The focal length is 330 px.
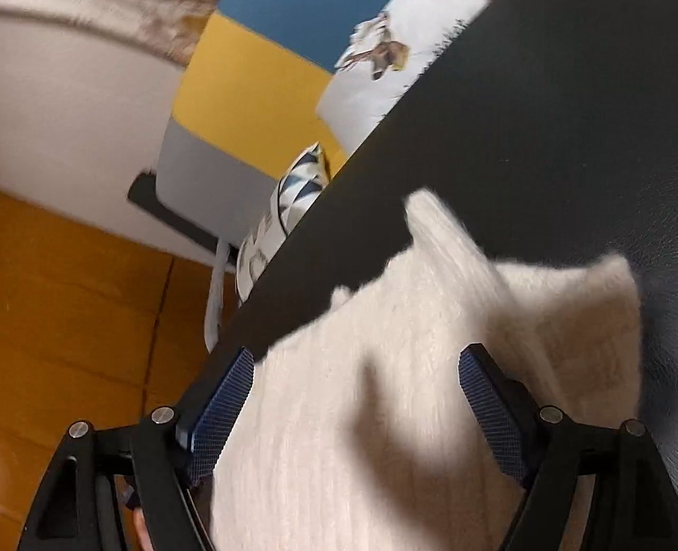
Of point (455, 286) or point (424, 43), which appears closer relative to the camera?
point (455, 286)

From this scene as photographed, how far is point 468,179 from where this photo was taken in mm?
175

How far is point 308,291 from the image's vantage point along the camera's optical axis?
32.5 cm

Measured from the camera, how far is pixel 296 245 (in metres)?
0.40

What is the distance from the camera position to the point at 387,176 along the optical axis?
0.844ft

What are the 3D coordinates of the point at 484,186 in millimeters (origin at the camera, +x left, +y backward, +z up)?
(-81, -163, 49)

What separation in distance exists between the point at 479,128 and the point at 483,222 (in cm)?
6.7

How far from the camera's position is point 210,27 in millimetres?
625

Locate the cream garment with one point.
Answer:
(412, 412)

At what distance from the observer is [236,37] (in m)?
0.64

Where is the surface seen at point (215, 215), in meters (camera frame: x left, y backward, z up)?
(0.446, -1.094, 0.211)

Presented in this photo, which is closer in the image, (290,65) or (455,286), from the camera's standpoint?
(455,286)

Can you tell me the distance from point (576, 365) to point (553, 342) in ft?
0.05

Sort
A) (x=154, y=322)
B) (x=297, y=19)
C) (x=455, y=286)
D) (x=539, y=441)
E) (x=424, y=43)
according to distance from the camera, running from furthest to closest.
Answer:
(x=154, y=322) → (x=297, y=19) → (x=424, y=43) → (x=455, y=286) → (x=539, y=441)

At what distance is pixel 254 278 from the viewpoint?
86.4 cm

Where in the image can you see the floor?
(43,306)

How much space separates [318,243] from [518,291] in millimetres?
239

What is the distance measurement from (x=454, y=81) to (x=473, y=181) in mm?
103

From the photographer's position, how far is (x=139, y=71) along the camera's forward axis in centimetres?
84.0
